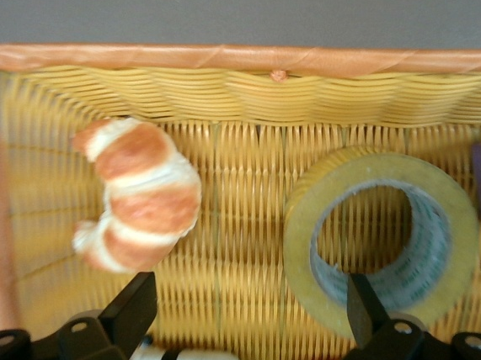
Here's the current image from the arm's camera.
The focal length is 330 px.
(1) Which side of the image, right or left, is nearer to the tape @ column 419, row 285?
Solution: Right
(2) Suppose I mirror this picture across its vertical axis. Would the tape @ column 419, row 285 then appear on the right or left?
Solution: Left
